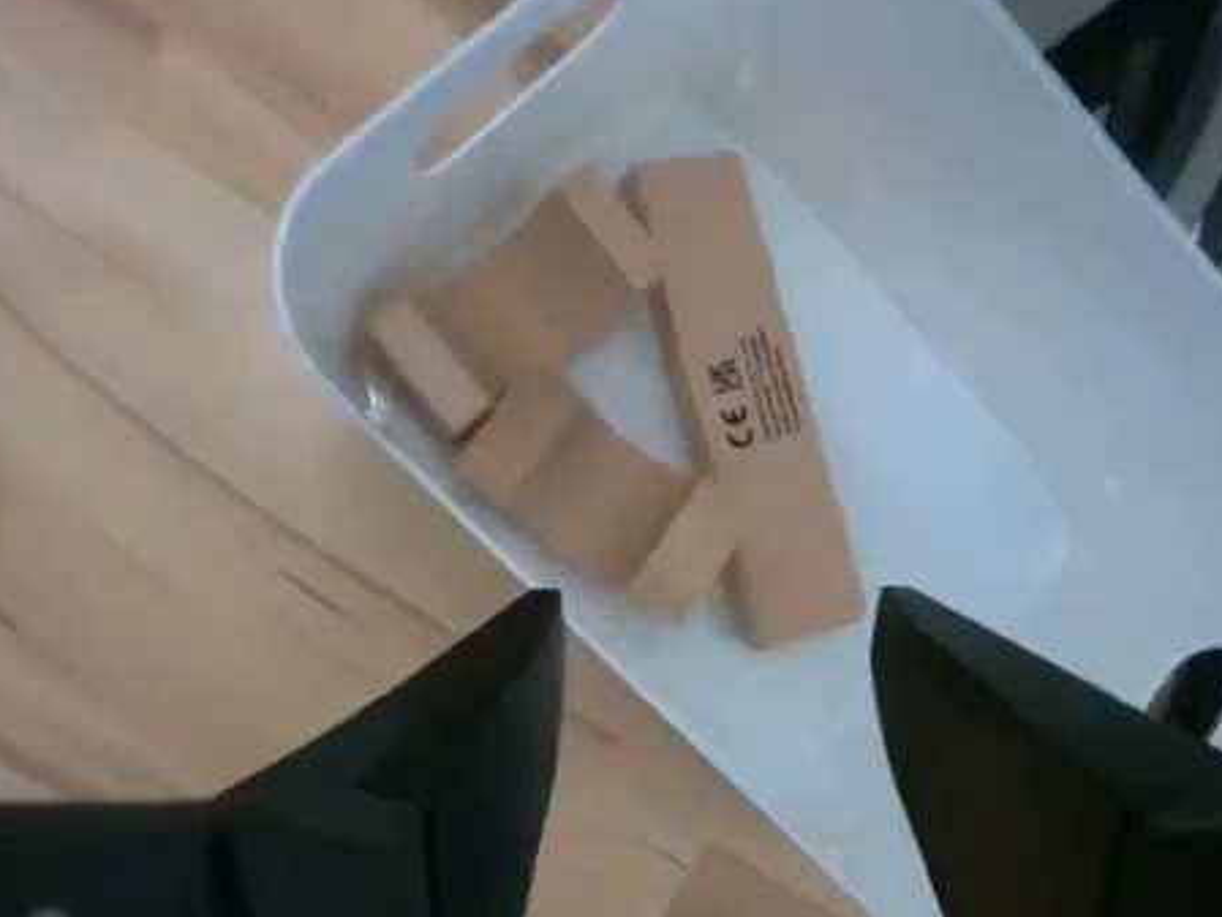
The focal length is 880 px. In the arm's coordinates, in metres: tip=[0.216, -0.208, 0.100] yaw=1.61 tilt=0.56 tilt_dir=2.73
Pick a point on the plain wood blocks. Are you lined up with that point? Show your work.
Plain wood blocks: at (532, 417)
Where the gripper would land: (564, 611)
Offset right in the picture ≈ -0.011 m
Offset up in the picture ≈ 0.044 m
Picture right, in the arm's axes = (cos(yaw), sin(yaw)) = (cos(1.61), sin(1.61)) = (-0.039, 0.999)
Picture up, in the arm's axes = (-sin(yaw), cos(yaw)) = (-0.999, -0.039)
Move = offset right · picture right + offset up · picture up = -0.011 · (-0.039, 0.999) + 0.044 · (-0.999, -0.039) = (-0.044, -0.013) m
Goal = tip + move = (0.216, -0.208) + (-0.044, -0.013) = (0.172, -0.221) m
Length of the move = √((-0.044)² + (-0.013)²) = 0.046 m
Lined up (within 0.02 m)? 0.046 ≥ 0.02, so no
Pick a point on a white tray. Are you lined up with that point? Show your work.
White tray: at (1171, 450)
Where the gripper would land: (564, 611)
Offset right in the picture ≈ 0.135 m
Offset up in the picture ≈ 0.039 m
Picture right, in the arm's axes = (cos(yaw), sin(yaw)) = (cos(1.61), sin(1.61)) = (-0.039, 0.999)
Picture up, in the arm's axes = (-sin(yaw), cos(yaw)) = (-0.999, -0.039)
Move = offset right · picture right + offset up · picture up = 0.135 · (-0.039, 0.999) + 0.039 · (-0.999, -0.039) = (-0.044, 0.133) m
Goal = tip + move = (0.216, -0.208) + (-0.044, 0.133) = (0.172, -0.075) m
Length of the move = √((-0.044)² + 0.133²) = 0.140 m
Lined up (within 0.02 m)? 0.140 ≥ 0.02, so no
